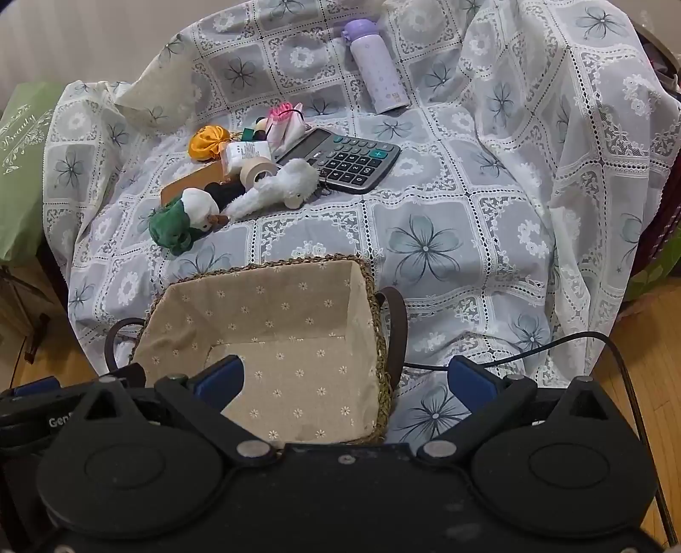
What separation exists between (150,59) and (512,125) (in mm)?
712

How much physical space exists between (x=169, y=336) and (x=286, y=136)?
321 mm

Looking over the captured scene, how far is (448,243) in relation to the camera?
31.0 centimetres

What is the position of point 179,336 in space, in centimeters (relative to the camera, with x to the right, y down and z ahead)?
(-18.8, 6.3, 31.7)

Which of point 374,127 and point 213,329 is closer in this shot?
point 213,329

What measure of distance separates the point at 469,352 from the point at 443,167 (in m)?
0.225

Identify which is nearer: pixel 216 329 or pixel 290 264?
pixel 290 264

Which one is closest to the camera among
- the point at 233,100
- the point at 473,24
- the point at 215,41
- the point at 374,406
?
the point at 374,406

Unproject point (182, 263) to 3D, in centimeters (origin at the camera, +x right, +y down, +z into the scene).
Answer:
(-19.2, -1.9, 33.6)

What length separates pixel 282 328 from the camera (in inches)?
13.91

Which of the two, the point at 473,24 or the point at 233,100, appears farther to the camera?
the point at 233,100

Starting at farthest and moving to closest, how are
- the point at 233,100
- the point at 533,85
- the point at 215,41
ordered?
the point at 233,100 > the point at 215,41 > the point at 533,85

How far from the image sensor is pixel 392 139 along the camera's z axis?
44.4 cm

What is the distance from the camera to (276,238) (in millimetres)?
336

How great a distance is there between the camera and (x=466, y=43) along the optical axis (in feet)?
1.334

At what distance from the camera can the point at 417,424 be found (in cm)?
25.9

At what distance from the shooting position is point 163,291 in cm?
33.7

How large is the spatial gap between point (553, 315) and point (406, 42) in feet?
1.639

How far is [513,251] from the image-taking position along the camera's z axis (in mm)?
292

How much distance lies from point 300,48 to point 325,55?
0.050 meters

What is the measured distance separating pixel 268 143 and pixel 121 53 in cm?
49.4

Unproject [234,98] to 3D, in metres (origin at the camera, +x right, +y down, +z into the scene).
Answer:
(-0.230, -0.366, 0.539)

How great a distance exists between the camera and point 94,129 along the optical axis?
0.422 m
